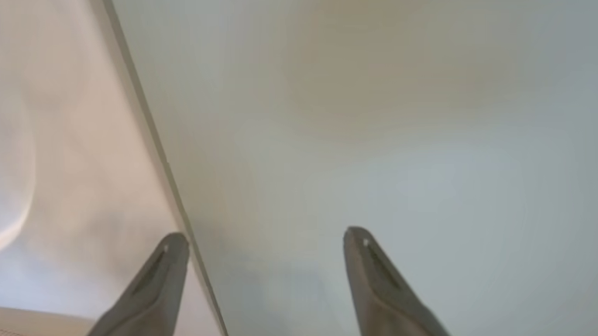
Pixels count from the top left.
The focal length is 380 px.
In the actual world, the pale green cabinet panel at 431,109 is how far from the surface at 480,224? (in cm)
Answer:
9.9cm
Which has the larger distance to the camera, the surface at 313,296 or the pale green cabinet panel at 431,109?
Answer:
the surface at 313,296
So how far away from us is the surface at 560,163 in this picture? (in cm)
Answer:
23.1cm
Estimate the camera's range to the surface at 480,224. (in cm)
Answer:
26.4cm
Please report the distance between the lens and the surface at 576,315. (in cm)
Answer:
31.9cm
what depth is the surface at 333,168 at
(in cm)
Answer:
24.5cm
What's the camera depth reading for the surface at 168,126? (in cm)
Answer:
23.4cm
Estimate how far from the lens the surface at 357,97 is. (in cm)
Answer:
21.4cm
